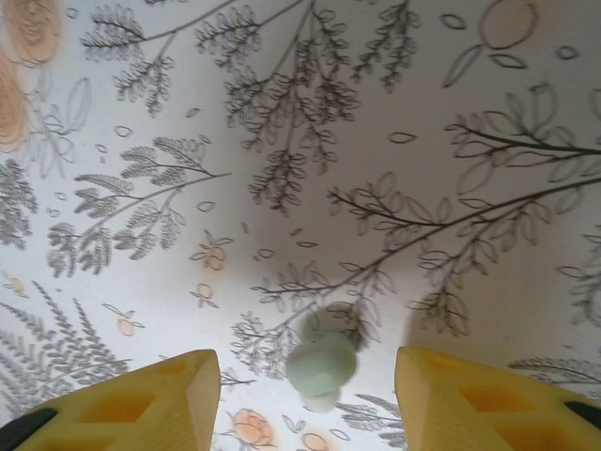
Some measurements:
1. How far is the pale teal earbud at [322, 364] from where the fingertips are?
10 millimetres
